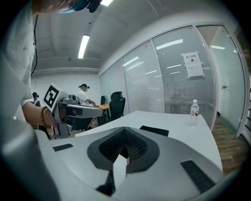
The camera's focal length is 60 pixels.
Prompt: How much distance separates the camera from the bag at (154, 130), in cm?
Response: approximately 42.0 cm

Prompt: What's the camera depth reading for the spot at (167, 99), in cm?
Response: approximately 108.3 cm

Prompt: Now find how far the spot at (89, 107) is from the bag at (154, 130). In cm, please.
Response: approximately 48.9 cm

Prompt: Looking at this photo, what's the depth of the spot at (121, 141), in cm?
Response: approximately 8.6 cm

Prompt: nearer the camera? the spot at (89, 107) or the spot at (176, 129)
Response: the spot at (89, 107)

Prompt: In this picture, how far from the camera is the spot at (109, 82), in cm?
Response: approximately 255.4 cm

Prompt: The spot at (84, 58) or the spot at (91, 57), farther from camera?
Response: the spot at (91, 57)

